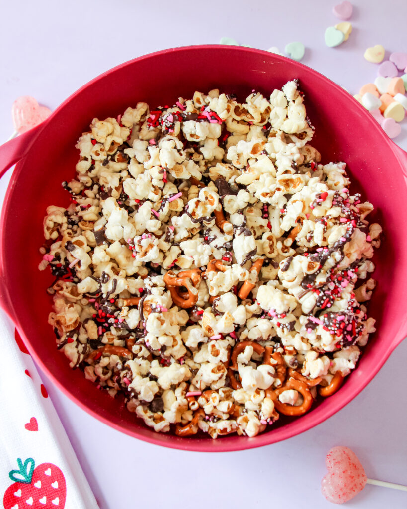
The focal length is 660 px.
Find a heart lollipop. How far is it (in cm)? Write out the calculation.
Position in the image: (27, 114)
Endpoints: (13, 123), (44, 106)
Apparent span = sqrt((44 - 13)^2 + (123 - 106)^2) = 35 px
Actual span: about 2.4 cm
Distance from the camera = focal length * actual span / apparent span = 660 * 2.4 / 35 = 45.3 cm
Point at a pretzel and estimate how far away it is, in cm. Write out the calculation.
Position in the image: (291, 407)
Endpoints: (265, 395), (313, 400)
Apparent span = sqrt((313 - 265)^2 + (400 - 395)^2) = 48 px
Actual span: about 2.8 cm
Distance from the camera = focal length * actual span / apparent span = 660 * 2.8 / 48 = 38.5 cm
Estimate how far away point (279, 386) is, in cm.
38.2
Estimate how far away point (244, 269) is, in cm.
38.0
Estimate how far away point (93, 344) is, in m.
0.395
